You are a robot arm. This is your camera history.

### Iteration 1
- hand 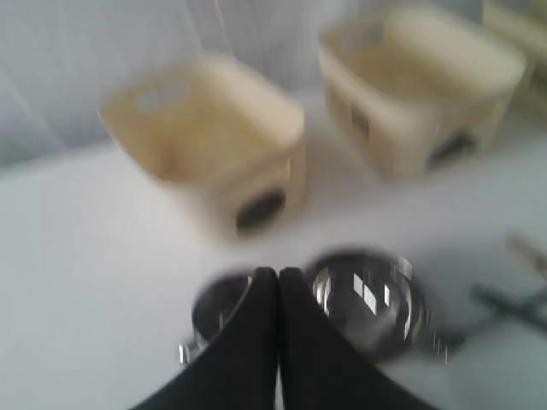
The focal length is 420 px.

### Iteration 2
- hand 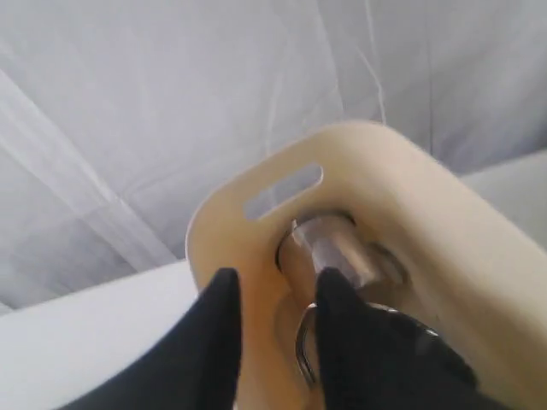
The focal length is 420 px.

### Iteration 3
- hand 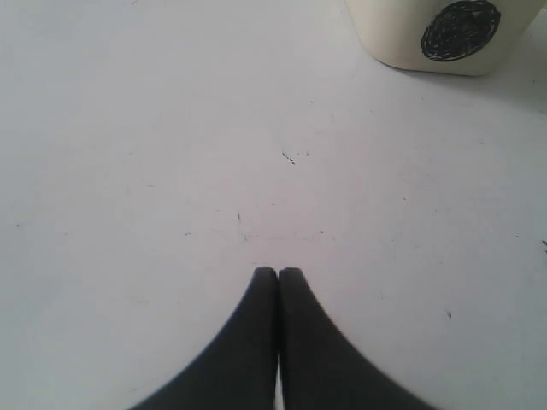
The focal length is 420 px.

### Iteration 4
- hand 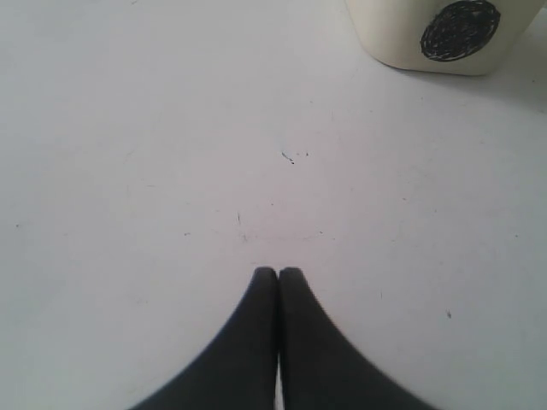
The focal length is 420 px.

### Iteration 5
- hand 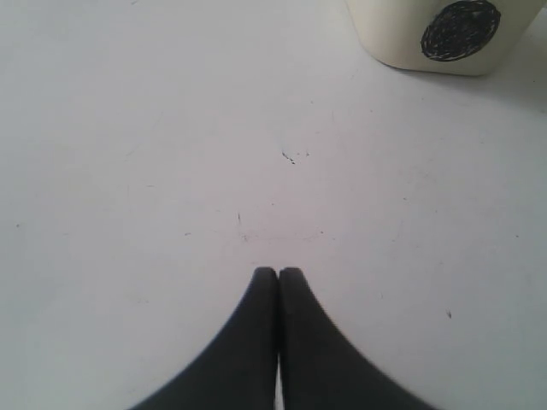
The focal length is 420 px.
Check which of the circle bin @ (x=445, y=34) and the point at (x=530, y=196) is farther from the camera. The circle bin @ (x=445, y=34), by depth.
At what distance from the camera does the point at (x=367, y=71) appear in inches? 17.6 inches, roughly.
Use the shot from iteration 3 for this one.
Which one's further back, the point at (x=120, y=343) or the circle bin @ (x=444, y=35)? The circle bin @ (x=444, y=35) is the more distant one.
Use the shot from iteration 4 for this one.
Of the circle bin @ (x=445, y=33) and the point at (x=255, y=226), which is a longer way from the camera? The circle bin @ (x=445, y=33) sits farther back.
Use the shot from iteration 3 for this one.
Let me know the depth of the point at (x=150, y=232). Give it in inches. The point at (x=150, y=232) sits about 9.7 inches away.
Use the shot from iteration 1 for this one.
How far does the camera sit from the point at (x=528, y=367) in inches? Close to 14.3 inches.
